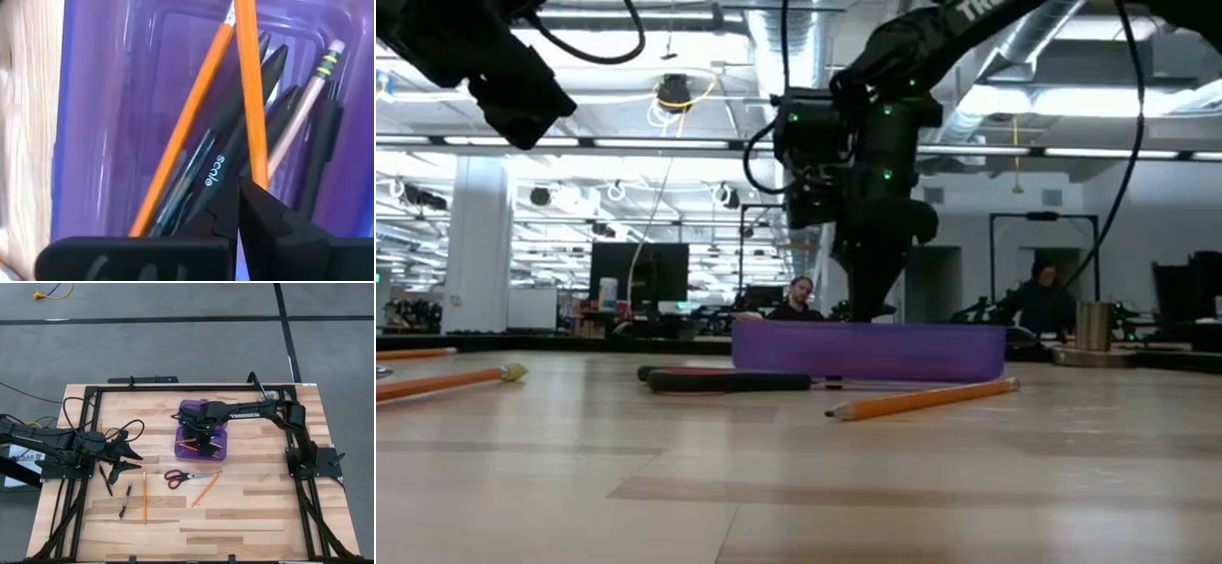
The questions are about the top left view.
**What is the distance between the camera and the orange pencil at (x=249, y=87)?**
approximately 4.5 inches

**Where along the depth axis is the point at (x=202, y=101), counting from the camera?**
approximately 5.3 inches

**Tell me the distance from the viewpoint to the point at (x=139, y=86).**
approximately 5.5 inches

